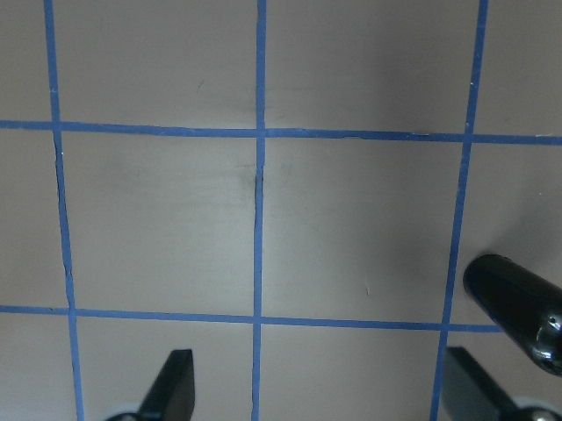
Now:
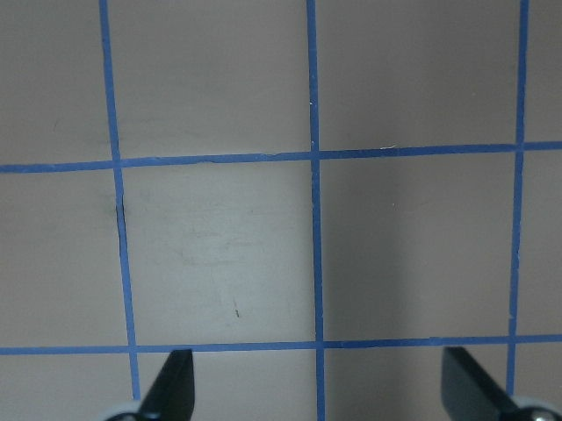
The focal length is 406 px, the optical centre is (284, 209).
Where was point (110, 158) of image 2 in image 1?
[254, 126]
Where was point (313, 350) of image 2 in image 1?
[438, 331]
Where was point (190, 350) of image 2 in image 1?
[315, 324]
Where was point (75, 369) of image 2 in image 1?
[196, 336]
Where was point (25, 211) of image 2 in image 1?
[159, 176]
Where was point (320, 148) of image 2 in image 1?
[475, 131]
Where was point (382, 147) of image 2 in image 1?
[538, 134]
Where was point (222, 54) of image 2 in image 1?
[385, 24]
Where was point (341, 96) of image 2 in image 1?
[503, 78]
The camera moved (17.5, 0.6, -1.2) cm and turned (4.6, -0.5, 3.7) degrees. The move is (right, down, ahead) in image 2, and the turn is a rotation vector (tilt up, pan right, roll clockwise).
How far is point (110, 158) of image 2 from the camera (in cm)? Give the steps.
In image 1: (254, 126)
Lens distortion: small
Corrected for the turn = (254, 126) rotated by (-4.6, 0.5, -3.7) degrees = (254, 161)
Disparity in x = 254 - 110 = 144 px
Pixels from centre = 254 - 284 = -30 px
Depth = (focal length * move right - pixels from centre * move ahead) / disparity = (406 * 17.5 - (-30) * (-1.2)) / 144 = (7105 - 36) / 144 = 7069 / 144 = 49.1 cm
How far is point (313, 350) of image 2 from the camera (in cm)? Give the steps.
In image 1: (438, 331)
Lens distortion: small
Corrected for the turn = (438, 331) rotated by (-4.6, 0.5, -3.7) degrees = (455, 357)
Disparity in x = 455 - 313 = 142 px
Pixels from centre = 455 - 284 = 171 px
Depth = (focal length * move right - pixels from centre * move ahead) / disparity = (406 * 17.5 - 171 * (-1.2)) / 142 = (7105 - (-205.2)) / 142 = 7310.2 / 142 = 51.5 cm
